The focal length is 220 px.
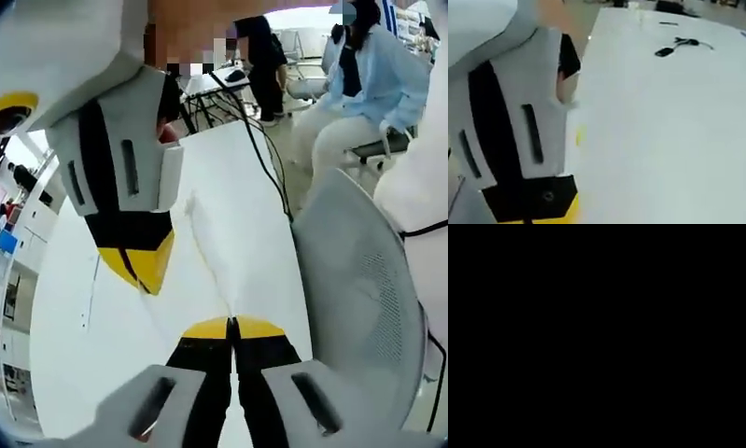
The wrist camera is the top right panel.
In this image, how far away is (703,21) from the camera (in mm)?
1447

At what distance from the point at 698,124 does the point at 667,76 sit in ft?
0.832

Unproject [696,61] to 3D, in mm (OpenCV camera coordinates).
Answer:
(399, -235, 869)

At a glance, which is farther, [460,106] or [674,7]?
[674,7]

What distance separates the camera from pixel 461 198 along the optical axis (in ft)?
0.876

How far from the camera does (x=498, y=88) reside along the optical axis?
0.091m

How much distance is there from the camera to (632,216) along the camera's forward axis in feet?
1.209

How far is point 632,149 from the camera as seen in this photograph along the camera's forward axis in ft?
1.619

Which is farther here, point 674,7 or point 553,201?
point 674,7

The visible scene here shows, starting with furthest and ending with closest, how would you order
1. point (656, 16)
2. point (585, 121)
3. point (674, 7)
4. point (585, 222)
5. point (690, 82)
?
point (674, 7), point (656, 16), point (690, 82), point (585, 121), point (585, 222)

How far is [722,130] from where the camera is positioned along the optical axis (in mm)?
542

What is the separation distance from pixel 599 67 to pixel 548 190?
720 millimetres

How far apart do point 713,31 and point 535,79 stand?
1517 mm

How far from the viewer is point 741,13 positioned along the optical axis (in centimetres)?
468.5

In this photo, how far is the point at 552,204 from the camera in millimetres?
97

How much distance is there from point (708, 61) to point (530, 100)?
0.956 metres

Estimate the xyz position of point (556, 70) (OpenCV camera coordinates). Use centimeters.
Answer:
(-1.6, -1.7, 8.6)

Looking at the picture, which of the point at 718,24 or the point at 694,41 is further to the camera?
the point at 718,24

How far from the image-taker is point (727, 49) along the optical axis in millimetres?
1045

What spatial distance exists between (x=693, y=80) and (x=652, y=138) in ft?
1.161

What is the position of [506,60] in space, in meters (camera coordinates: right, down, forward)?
(-0.036, -0.022, 0.083)

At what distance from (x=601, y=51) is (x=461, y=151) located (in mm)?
845

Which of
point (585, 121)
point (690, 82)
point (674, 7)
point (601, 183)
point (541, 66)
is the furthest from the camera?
point (674, 7)
